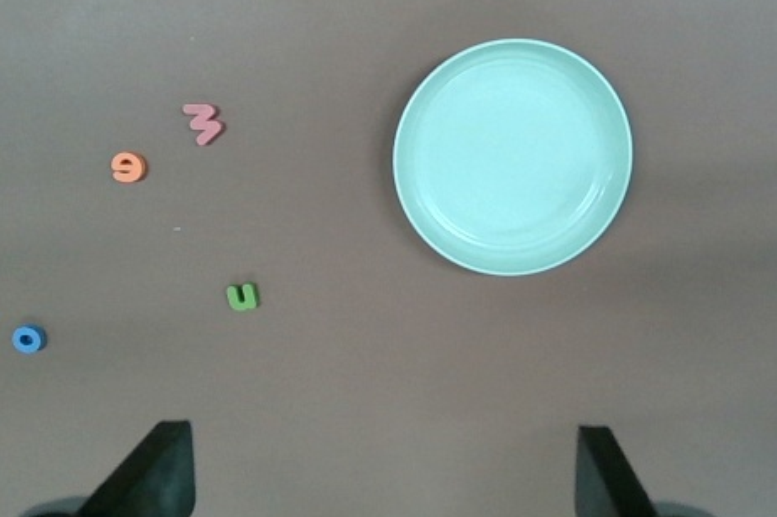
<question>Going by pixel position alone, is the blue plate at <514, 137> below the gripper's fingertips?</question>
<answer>No.</answer>
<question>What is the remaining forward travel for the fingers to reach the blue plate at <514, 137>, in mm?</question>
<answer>401 millimetres.</answer>
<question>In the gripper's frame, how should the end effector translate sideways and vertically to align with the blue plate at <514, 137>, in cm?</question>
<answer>Right by 8.3 centimetres, then up by 7.0 centimetres.</answer>
